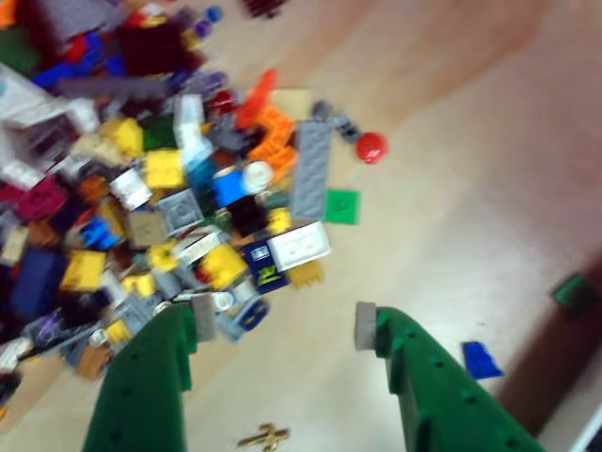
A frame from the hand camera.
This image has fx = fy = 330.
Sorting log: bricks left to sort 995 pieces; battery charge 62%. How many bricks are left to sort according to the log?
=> 995 pieces
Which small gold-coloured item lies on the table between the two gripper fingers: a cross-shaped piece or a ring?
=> a cross-shaped piece
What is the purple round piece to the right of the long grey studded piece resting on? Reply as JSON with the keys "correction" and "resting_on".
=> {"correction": "the round piece is red, not purple", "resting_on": "the table surface"}
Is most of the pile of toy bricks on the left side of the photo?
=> Yes, mostly on the left
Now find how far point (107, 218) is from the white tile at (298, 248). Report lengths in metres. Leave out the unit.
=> 0.104
